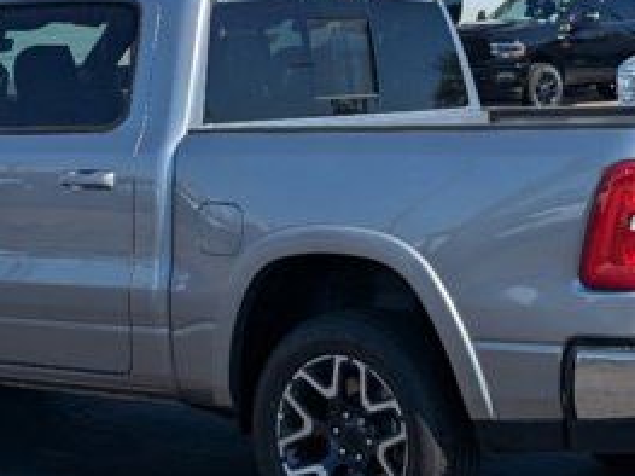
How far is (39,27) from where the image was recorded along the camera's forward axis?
23.1 feet

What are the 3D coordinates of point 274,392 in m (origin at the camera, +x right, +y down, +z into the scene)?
(-0.14, 0.51, 6.25)

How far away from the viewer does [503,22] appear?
30300 mm

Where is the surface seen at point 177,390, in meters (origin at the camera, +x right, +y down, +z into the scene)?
(-0.48, 0.52, 6.49)

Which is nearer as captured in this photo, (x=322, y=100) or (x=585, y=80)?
(x=322, y=100)

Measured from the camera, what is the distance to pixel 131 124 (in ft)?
21.4

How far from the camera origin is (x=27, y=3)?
7.06 metres

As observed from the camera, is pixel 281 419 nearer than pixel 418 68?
Yes

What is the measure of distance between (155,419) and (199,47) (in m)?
2.35

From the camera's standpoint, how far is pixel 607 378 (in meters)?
5.46

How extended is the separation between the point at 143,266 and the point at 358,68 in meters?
1.25

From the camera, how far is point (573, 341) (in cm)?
553

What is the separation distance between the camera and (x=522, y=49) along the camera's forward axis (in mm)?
28785

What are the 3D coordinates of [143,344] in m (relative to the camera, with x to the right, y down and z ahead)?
(-0.60, 0.36, 6.48)

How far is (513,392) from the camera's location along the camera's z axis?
5.68 meters

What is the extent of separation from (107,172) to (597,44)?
2356 centimetres

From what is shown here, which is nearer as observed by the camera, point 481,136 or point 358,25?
point 481,136

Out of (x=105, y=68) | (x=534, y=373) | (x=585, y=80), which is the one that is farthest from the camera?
(x=585, y=80)

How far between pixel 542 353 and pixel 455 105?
2103mm

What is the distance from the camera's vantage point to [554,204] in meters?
5.52

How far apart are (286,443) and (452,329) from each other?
82 centimetres

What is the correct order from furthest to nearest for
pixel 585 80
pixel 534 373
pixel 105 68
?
pixel 585 80, pixel 105 68, pixel 534 373

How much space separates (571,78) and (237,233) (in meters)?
23.6
